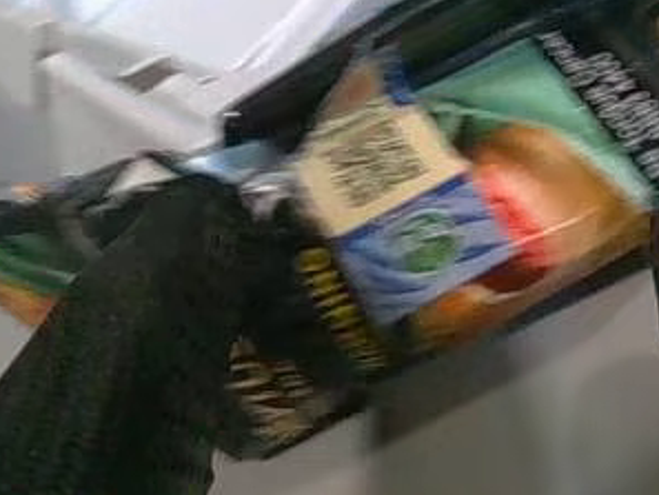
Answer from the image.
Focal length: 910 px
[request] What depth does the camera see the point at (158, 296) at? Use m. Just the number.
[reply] 0.080
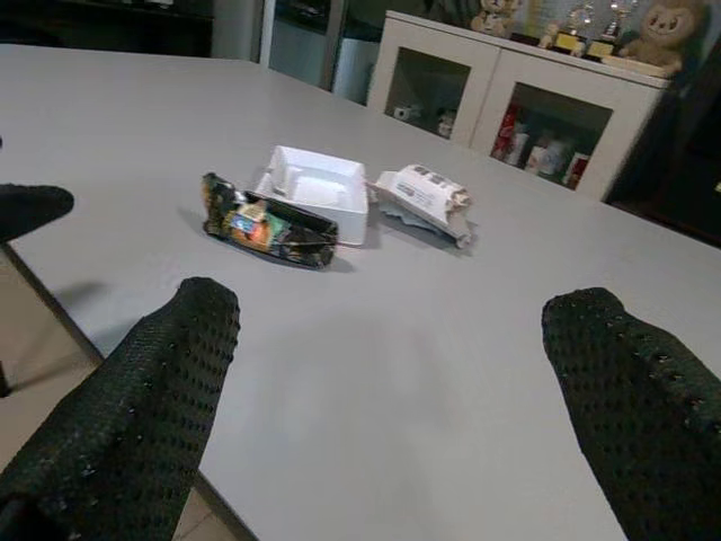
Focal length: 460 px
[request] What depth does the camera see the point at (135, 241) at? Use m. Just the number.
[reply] 0.340
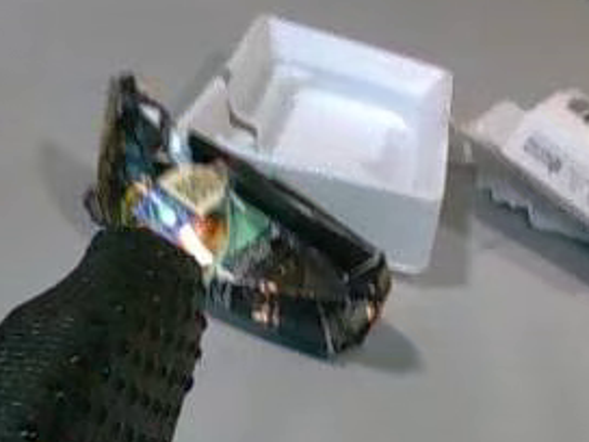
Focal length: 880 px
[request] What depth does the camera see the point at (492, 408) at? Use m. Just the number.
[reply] 0.272
